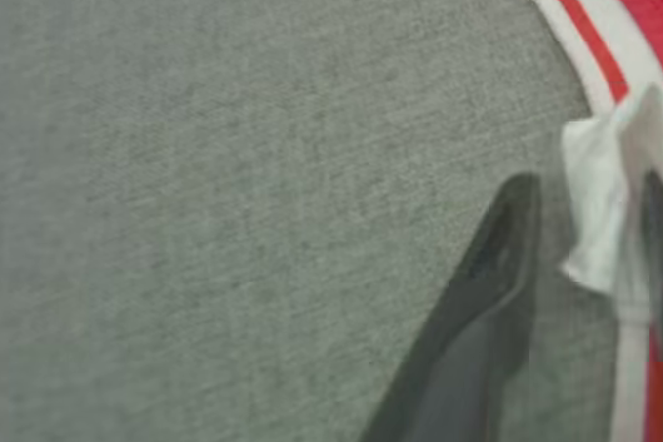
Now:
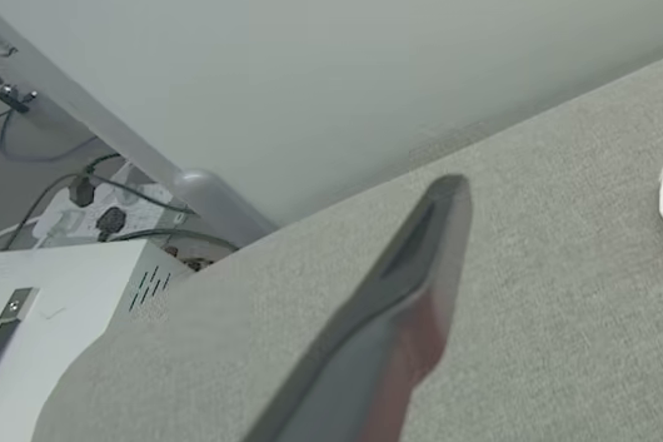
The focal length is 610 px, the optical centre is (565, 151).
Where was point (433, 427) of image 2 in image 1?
out of view
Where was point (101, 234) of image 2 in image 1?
out of view
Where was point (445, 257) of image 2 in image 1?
moved
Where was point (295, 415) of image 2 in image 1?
on the gripper
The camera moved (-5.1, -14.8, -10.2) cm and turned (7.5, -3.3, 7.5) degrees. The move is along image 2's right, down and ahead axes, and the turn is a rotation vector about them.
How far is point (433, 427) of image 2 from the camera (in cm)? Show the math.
Match in image 1: out of view, so can't triangulate
Depth by eye ≈ 26.4 cm
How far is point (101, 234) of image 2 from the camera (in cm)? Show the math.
Match in image 1: out of view, so can't triangulate
Depth by eye ≈ 78.1 cm
